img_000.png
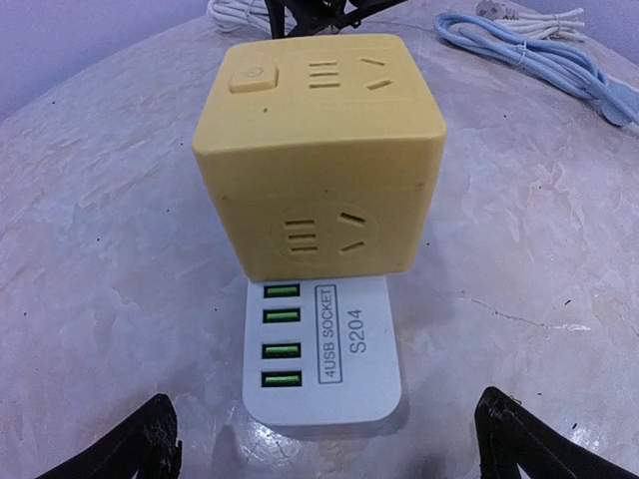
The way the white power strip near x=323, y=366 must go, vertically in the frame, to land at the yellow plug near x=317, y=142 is up.
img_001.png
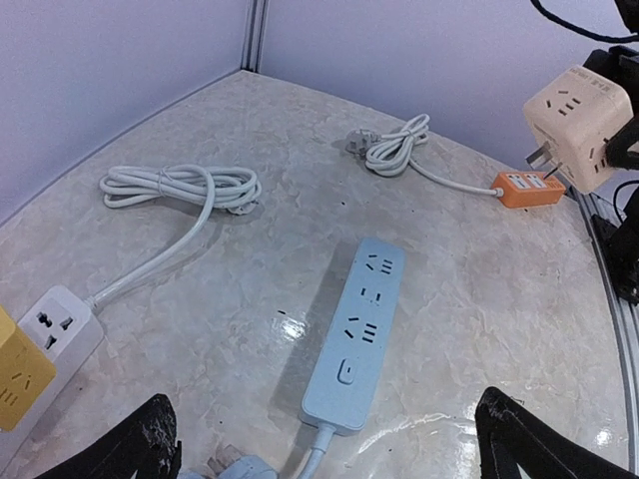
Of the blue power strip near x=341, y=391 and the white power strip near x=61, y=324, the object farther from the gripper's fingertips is the white power strip.
